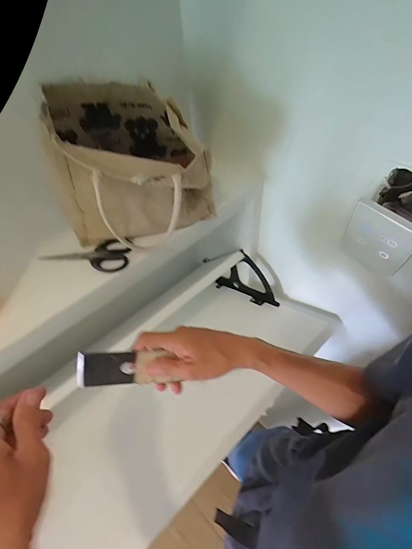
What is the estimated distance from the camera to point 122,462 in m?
0.472

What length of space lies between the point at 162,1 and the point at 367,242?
46.5cm

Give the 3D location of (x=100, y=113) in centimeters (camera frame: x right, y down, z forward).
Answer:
(-14.9, -22.7, 43.6)

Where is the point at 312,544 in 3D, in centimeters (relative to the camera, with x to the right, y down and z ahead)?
(9.7, 24.6, 28.1)

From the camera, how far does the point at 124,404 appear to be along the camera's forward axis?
0.520m

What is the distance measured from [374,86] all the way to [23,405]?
0.429m

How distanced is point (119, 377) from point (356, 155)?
1.451 feet

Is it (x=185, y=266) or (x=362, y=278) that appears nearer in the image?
(x=362, y=278)

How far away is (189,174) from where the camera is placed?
0.368 meters

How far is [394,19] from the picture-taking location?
173 millimetres

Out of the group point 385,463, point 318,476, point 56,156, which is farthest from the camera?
point 56,156

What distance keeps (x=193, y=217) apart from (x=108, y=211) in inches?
4.75

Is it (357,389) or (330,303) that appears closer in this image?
(357,389)

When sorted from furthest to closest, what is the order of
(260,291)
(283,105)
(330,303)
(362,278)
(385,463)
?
(260,291), (330,303), (362,278), (283,105), (385,463)

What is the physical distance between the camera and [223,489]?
3.874ft

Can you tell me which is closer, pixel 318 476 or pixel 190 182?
pixel 318 476

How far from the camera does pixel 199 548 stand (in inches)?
41.48

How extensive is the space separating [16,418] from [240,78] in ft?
1.571

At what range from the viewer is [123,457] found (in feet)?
1.564

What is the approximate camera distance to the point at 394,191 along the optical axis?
39.2 centimetres

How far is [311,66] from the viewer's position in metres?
0.305

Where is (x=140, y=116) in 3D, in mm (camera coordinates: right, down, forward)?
(-95, -229, 448)

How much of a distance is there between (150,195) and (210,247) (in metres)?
0.296
